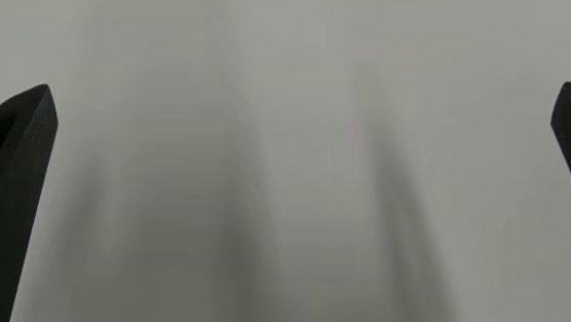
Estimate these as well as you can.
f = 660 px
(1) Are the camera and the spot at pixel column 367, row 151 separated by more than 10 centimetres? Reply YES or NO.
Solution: YES
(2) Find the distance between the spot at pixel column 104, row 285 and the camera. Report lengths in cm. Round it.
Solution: The camera is 22 centimetres from the spot at pixel column 104, row 285.
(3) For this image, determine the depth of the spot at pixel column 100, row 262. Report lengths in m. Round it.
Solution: Somewhere near 0.22 metres.
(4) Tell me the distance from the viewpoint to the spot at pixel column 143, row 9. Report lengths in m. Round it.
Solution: It's 0.29 metres away.
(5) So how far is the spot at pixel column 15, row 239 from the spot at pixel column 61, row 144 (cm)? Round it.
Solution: approx 16 centimetres
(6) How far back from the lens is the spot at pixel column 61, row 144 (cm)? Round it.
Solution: The camera is 25 centimetres from the spot at pixel column 61, row 144.
